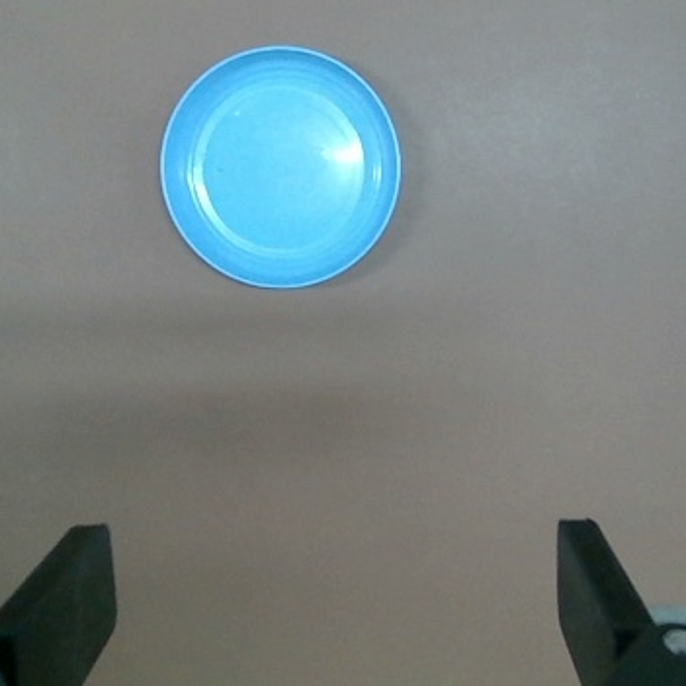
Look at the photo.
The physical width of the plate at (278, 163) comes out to 0.197 metres.
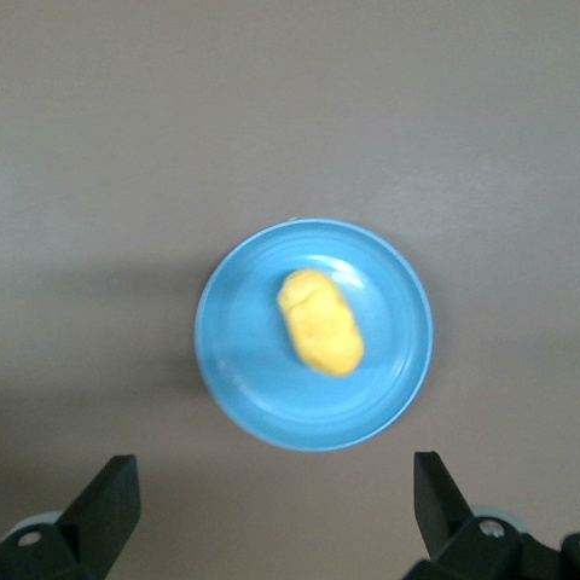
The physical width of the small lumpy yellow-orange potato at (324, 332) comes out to 0.051 metres.
